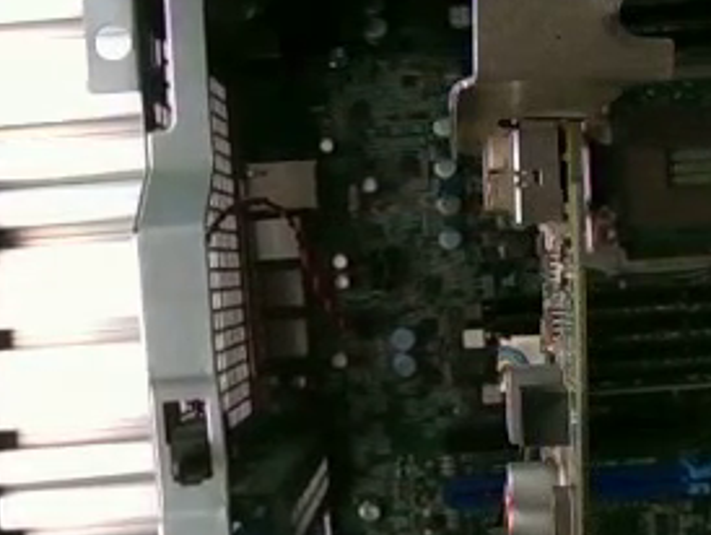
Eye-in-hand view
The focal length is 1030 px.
open computer case (x, y) ... (180, 315)
the spot at (53, 154) depth estimate ... 41 cm
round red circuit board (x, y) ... not in view
